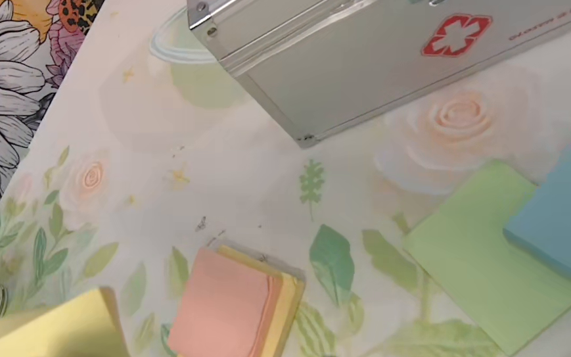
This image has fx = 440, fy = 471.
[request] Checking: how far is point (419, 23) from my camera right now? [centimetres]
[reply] 30 centimetres
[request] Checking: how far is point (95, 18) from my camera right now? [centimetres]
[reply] 68 centimetres
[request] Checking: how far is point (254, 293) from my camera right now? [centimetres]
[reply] 33 centimetres
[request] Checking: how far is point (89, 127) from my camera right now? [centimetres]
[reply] 54 centimetres
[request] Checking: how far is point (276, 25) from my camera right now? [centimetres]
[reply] 27 centimetres
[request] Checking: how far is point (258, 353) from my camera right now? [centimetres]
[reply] 33 centimetres
